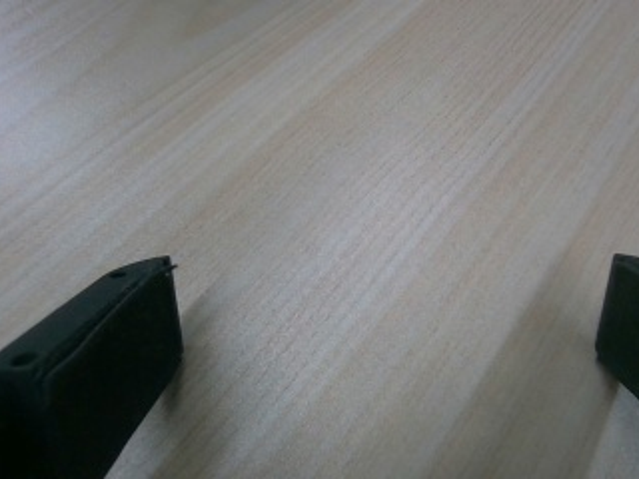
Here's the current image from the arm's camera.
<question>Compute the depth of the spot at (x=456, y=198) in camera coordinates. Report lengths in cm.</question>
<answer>11.3 cm.</answer>
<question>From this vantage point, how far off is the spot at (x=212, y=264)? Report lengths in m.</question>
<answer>0.109 m.</answer>
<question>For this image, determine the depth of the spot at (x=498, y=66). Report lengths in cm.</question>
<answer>13.4 cm.</answer>
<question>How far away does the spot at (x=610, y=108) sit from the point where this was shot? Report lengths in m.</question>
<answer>0.124 m.</answer>
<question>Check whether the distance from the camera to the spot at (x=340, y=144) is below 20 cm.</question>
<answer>Yes.</answer>
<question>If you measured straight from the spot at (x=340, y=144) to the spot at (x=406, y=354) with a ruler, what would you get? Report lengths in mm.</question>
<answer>61 mm.</answer>
